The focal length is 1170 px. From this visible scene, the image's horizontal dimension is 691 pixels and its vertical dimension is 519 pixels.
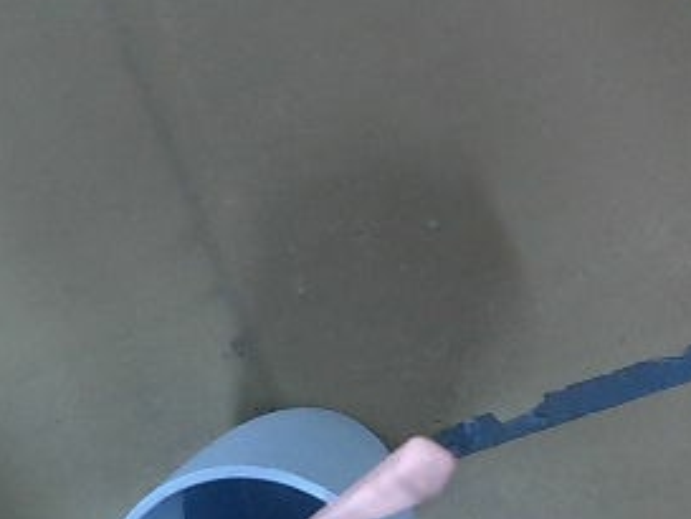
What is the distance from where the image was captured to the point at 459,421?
37.4 cm

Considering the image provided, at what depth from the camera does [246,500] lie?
376 mm

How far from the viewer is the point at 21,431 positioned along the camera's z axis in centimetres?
39.6

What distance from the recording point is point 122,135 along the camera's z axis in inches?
14.80

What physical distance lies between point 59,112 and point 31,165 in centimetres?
2.1

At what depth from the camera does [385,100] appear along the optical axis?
36.3 centimetres

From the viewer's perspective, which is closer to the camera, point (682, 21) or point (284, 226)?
point (682, 21)

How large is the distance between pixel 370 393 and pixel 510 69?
0.11 meters

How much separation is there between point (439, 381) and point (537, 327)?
0.03m

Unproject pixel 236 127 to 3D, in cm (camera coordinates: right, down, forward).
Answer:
(-3.5, -4.2, 37.0)

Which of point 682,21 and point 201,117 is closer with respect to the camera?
point 682,21

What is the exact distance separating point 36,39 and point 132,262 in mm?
80

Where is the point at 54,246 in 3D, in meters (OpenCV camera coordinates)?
(-0.098, -0.004, 0.385)

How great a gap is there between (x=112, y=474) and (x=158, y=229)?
0.285ft

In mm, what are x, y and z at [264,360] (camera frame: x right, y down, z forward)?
(-26, 33, 380)

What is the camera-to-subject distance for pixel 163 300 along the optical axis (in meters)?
0.38

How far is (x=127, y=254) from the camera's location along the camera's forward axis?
0.38 meters

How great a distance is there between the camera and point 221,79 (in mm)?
369

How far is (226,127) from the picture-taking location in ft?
1.22

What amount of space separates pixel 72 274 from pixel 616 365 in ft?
0.57
